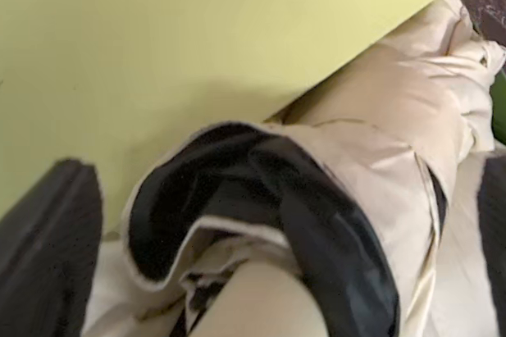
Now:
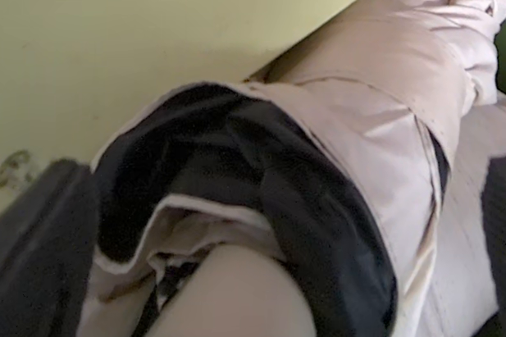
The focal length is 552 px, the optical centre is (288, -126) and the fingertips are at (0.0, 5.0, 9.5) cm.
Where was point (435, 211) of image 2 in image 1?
[435, 240]
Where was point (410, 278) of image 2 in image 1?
[412, 300]
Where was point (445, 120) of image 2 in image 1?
[443, 158]
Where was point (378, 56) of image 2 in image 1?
[382, 100]
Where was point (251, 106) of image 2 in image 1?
[270, 141]
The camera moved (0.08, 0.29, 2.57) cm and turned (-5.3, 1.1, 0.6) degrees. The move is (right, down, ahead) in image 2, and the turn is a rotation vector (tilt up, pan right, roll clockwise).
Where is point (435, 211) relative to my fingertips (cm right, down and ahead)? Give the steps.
Match in image 1: (435, 240)
Lens distortion: small
Corrected for the turn = (435, 240) rotated by (5.3, -1.1, -0.6) degrees = (419, 168)
Parallax in y = 168 − 211 = -43 px
Pixels from centre = 168 − (-126) = 294 px
Depth = (focal length × move down − pixels from centre × move ahead) ÷ parallax = (552 × 0.29 − 294 × 2.57) ÷ (-43) = (160.08 − 755.58) ÷ (-43) = -595.5 ÷ (-43) = 13.8 cm
Right of the camera ≈ 3.7 cm
Down from the camera ≈ 7.9 cm
From the fingertips = (right, down, depth) − fingertips = (3.7, 7.9, 13.8) − (0.0, 5.0, 9.5) = (3.7, 2.9, 4.3) cm
Is that point where the fingertips would close? no
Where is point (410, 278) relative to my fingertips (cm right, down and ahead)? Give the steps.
Match in image 1: (412, 300)
Lens distortion: small
Corrected for the turn = (412, 300) rotated by (5.3, -1.1, -0.6) degrees = (397, 221)
Parallax in y = 221 − 278 = -57 px
Pixels from centre = 221 − (-126) = 347 px
Depth = (focal length × move down − pixels from centre × move ahead) ÷ parallax = (552 × 0.29 − 347 × 2.57) ÷ (-57) = (160.08 − 891.79) ÷ (-57) = -731.71 ÷ (-57) = 12.8 cm
Right of the camera ≈ 2.8 cm
Down from the camera ≈ 8.8 cm
From the fingertips = (right, down, depth) − fingertips = (2.8, 8.8, 12.8) − (0.0, 5.0, 9.5) = (2.8, 3.8, 3.3) cm
Is that point where the fingertips would close? no
